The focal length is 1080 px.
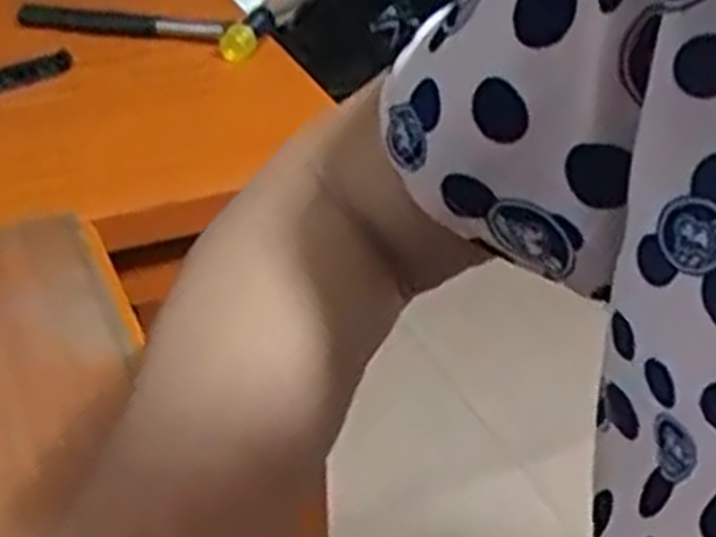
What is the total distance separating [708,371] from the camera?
27.5cm

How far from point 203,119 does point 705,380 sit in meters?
0.646

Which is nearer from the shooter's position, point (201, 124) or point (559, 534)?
point (201, 124)

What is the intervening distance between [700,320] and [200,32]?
0.687m

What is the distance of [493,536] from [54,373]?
2.986 feet

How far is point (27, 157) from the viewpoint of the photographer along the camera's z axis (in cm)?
74.1

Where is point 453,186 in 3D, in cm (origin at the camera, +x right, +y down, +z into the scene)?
(3.0, -2.6, 34.6)

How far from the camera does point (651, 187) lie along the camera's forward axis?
28.4 centimetres

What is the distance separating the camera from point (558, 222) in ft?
1.095

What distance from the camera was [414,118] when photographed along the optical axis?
0.346 meters

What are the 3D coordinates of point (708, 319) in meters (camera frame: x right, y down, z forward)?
(0.088, 0.013, 0.273)

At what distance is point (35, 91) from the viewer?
0.798 meters

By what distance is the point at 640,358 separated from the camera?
0.991 ft

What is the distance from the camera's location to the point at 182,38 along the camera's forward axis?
88.4 centimetres

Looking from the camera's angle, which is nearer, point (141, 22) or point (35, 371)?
point (35, 371)

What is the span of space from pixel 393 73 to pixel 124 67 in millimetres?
520

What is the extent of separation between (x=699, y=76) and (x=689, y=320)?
0.061 m

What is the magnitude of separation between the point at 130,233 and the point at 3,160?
0.450 ft

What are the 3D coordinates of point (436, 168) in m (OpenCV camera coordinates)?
(0.025, -0.032, 0.346)

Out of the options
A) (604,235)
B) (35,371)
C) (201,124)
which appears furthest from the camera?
(201,124)

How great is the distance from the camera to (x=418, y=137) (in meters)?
0.345

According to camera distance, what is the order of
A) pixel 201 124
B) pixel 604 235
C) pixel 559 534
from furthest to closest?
pixel 559 534
pixel 201 124
pixel 604 235
